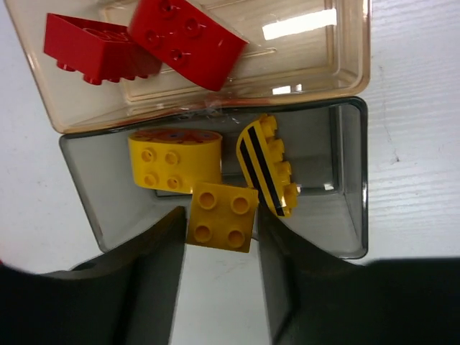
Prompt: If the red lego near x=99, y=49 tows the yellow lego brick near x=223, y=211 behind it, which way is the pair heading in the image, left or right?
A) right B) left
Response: B)

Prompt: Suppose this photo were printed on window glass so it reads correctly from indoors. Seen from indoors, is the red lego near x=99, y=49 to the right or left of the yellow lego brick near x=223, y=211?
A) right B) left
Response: B)

